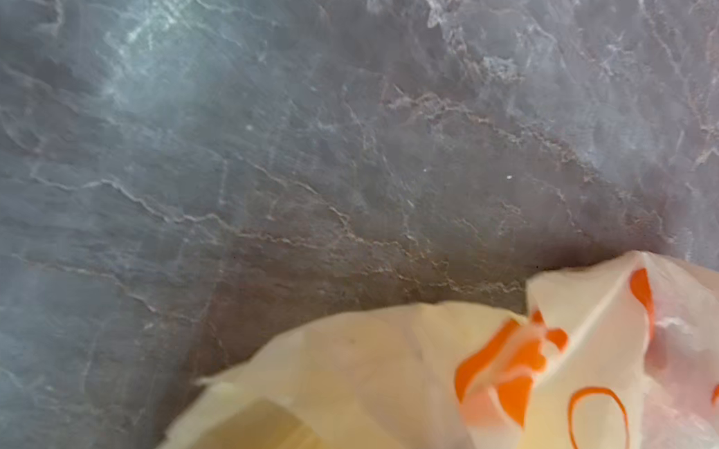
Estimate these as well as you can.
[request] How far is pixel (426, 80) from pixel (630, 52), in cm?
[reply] 13.7 cm
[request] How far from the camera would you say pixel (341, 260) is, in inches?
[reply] 7.0 in
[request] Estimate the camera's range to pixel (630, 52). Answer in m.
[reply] 0.228 m
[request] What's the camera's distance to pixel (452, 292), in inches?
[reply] 8.2 in
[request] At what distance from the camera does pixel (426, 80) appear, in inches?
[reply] 6.9 in
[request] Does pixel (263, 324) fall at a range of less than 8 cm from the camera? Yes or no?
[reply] no
